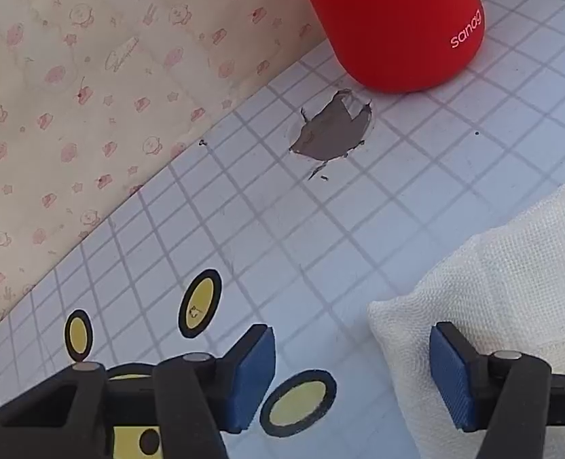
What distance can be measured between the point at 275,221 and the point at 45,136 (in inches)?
5.33

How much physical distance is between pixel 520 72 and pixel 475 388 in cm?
17.1

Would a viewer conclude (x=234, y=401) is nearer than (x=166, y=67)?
Yes

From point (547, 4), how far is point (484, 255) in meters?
0.169

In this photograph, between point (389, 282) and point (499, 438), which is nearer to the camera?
point (499, 438)

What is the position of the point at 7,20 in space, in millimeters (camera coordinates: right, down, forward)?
(-134, -96, 199)

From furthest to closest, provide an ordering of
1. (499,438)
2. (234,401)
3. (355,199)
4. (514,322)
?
(355,199), (514,322), (234,401), (499,438)

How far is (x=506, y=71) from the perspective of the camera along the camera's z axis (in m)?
0.214

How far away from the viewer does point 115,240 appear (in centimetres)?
28.1

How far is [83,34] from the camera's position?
0.224 metres

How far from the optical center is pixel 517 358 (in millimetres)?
98

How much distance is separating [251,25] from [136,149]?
0.096 metres

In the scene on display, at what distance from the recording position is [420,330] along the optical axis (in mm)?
153

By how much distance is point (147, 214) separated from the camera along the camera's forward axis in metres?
0.279

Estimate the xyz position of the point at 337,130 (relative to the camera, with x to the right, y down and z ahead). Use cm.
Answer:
(2.6, -4.9, 24.5)

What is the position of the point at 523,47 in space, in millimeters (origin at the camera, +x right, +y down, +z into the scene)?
(117, -90, 217)

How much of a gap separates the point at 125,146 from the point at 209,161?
51 mm

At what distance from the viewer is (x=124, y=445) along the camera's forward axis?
0.204 metres

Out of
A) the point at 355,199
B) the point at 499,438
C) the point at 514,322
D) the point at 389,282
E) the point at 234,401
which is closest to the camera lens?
the point at 499,438

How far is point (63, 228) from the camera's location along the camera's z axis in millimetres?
289

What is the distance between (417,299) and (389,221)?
5.4cm

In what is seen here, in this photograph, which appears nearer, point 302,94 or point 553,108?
point 553,108

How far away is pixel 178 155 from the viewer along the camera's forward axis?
30.0 centimetres
